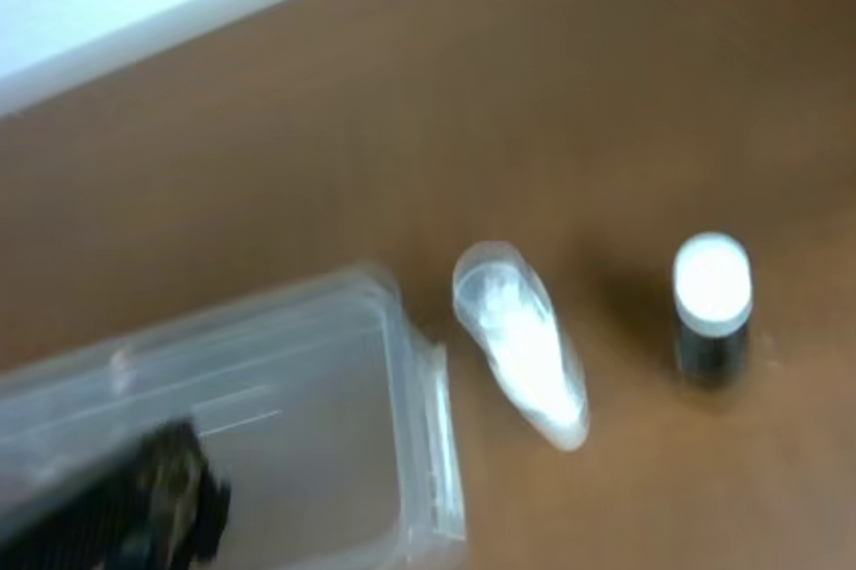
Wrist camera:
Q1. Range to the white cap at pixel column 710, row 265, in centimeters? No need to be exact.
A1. 26 cm

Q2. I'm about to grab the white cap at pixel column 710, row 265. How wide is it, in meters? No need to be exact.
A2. 0.03 m

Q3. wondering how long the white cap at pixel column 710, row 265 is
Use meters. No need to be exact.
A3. 0.04 m

